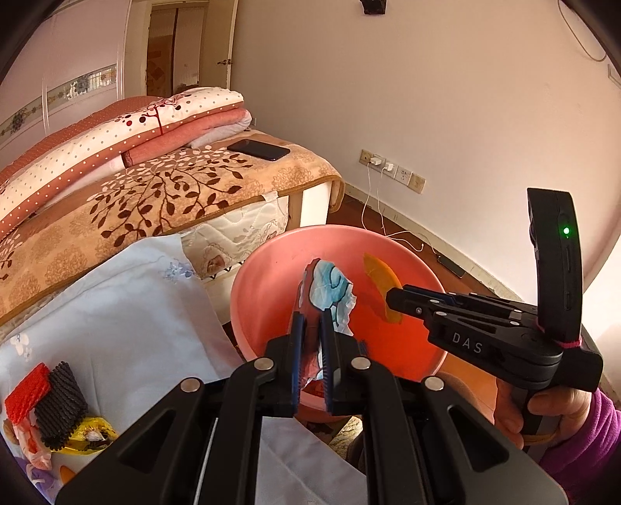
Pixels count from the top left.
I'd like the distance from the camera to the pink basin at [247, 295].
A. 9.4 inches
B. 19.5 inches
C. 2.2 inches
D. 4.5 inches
A
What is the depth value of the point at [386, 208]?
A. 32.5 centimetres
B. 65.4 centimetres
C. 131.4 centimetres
C
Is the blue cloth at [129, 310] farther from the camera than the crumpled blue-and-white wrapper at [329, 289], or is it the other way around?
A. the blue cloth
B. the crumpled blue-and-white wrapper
A
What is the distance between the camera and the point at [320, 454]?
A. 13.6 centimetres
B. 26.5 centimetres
A
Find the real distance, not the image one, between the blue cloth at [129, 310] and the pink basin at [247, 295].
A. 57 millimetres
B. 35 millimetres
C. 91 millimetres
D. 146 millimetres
D
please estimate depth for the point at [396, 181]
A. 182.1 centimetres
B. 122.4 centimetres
B
